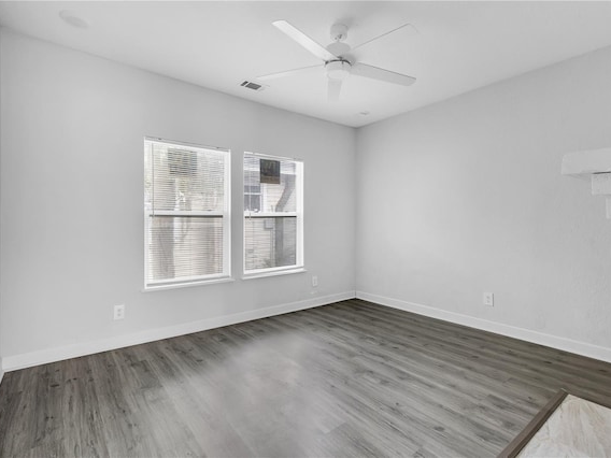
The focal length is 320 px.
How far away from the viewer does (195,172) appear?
11.8ft

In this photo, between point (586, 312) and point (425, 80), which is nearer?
point (586, 312)

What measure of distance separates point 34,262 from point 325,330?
2.72 metres

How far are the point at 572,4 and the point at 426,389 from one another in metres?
2.86

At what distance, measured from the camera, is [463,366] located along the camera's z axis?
266 cm

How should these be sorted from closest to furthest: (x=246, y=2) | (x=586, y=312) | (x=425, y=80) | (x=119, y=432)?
1. (x=119, y=432)
2. (x=246, y=2)
3. (x=586, y=312)
4. (x=425, y=80)

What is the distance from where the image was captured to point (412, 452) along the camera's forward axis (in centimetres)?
166

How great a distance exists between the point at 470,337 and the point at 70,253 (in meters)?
3.89

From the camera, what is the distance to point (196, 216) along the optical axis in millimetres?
3606

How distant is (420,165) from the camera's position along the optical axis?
4204 mm

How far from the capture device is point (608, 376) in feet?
8.01

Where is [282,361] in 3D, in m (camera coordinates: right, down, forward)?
(-0.20, 1.14, 2.79)

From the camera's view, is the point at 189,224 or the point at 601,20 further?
the point at 189,224

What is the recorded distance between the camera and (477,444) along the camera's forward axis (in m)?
1.70

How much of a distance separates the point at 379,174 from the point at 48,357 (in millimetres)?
4221

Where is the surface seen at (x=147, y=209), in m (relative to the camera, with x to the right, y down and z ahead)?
(-1.57, -0.20, 3.28)

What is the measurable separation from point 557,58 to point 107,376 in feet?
15.3

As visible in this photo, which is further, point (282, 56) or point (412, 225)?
point (412, 225)

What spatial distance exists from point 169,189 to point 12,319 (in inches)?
64.9

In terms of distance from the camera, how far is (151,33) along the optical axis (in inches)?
103

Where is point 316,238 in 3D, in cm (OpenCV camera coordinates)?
(17, 13, 465)

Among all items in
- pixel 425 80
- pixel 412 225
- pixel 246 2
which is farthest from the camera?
pixel 412 225

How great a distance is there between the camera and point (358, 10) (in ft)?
7.50
